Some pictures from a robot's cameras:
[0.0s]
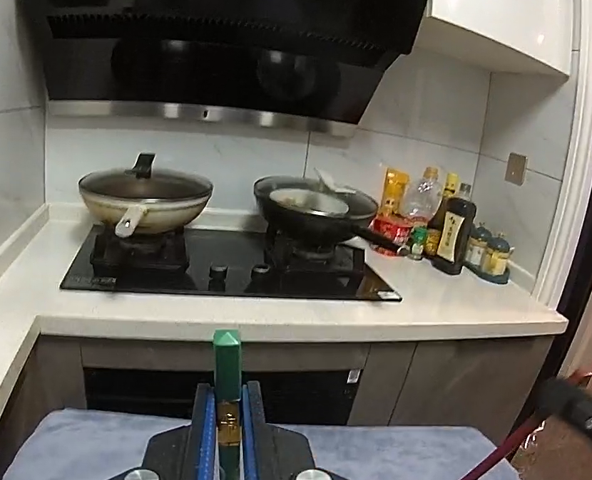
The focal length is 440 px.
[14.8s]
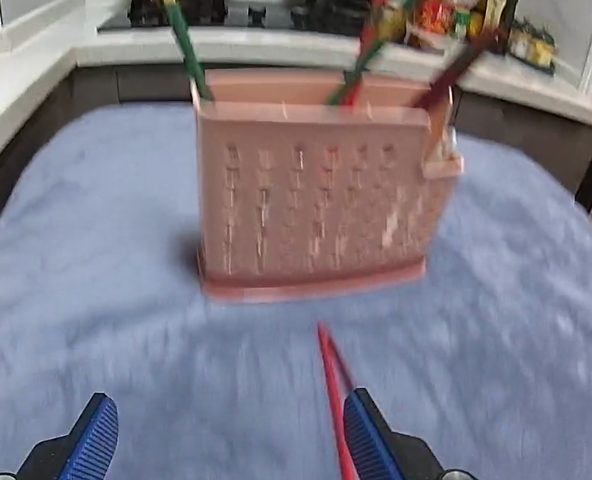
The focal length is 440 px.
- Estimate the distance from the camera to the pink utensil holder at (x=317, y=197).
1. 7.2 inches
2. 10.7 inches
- 2
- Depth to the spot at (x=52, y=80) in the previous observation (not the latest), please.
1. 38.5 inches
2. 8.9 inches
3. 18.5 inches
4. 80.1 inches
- 1
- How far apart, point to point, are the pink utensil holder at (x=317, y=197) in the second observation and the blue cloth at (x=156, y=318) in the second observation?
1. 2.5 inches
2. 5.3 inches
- 2
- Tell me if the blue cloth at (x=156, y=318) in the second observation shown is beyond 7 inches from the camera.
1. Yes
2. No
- 1
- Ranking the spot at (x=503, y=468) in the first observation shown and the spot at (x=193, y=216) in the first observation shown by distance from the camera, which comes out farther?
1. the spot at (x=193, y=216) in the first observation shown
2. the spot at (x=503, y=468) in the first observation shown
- 1
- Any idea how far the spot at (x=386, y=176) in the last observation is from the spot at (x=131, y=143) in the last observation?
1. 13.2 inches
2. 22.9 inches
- 1
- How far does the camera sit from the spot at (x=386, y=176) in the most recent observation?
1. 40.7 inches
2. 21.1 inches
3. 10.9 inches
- 3
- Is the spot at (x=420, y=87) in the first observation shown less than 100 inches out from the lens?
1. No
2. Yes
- 2
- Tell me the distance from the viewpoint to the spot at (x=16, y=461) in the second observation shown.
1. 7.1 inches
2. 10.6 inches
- 1
